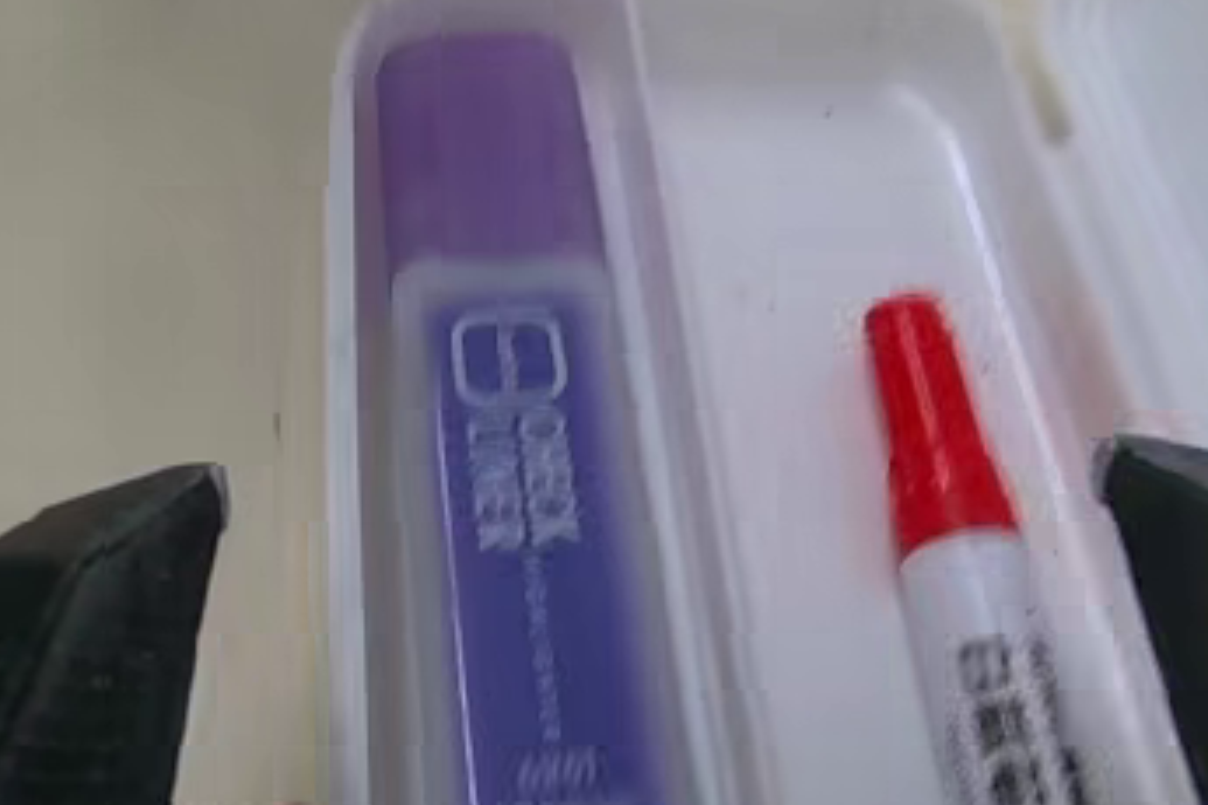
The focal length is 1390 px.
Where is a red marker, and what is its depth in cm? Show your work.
Pixel: (968, 600)
Opposite edges: (946, 758), (1056, 737)
Size in pixels = sqrt((1056 - 946)^2 + (758 - 737)^2) = 112 px
Actual size: about 1.2 cm
Distance from the camera = focal length * actual size / size in pixels = 1390 * 1.2 / 112 = 14.9 cm
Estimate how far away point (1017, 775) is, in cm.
14.3
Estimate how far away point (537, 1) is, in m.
0.20
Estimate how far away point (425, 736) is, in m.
0.14
